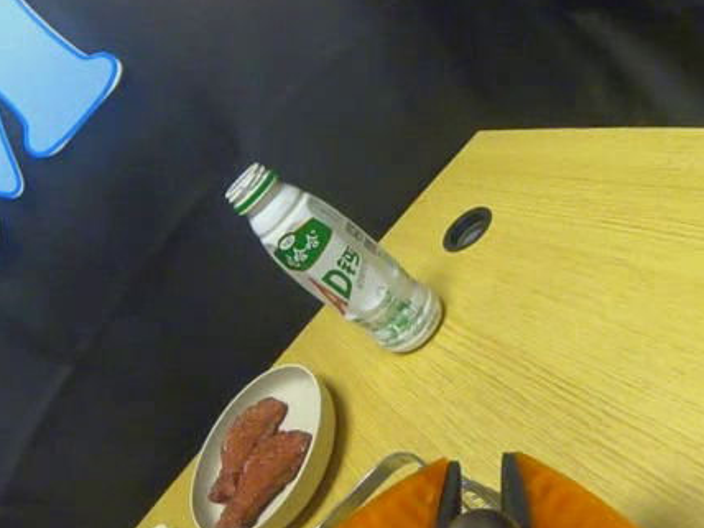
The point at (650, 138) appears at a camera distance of thirty-seven centimetres.
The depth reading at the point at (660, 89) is sixty centimetres.
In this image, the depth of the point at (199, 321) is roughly sixty-four centimetres.
